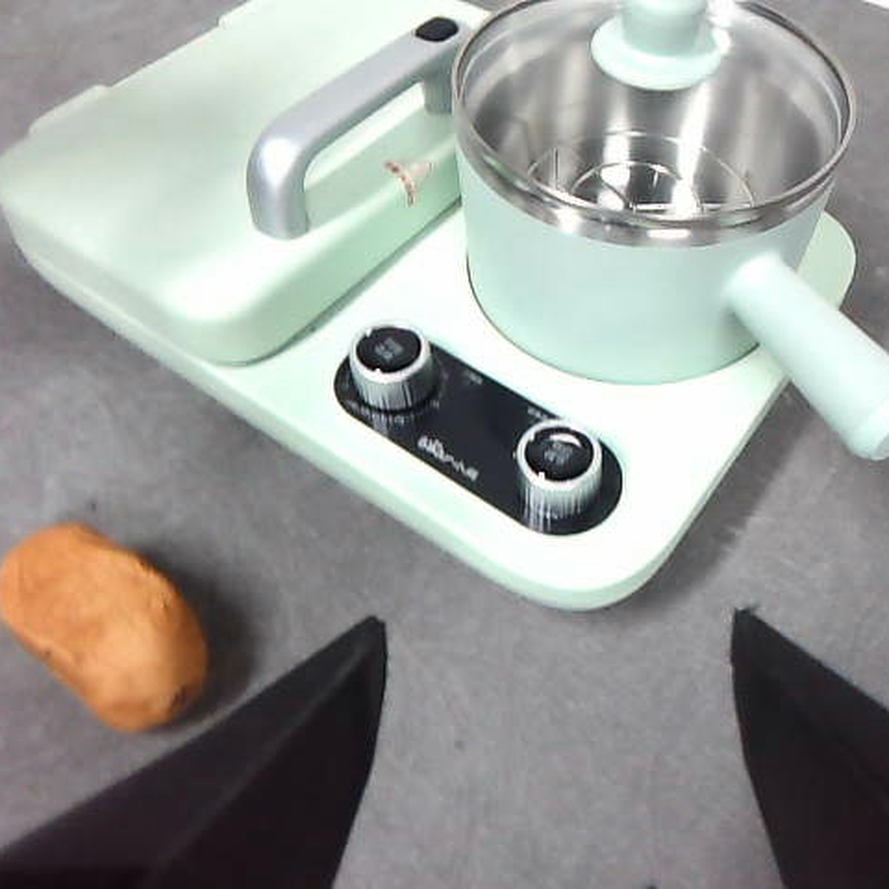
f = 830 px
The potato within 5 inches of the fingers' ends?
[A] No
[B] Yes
[A] No
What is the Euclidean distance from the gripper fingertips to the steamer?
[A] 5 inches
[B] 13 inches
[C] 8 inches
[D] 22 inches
[C] 8 inches
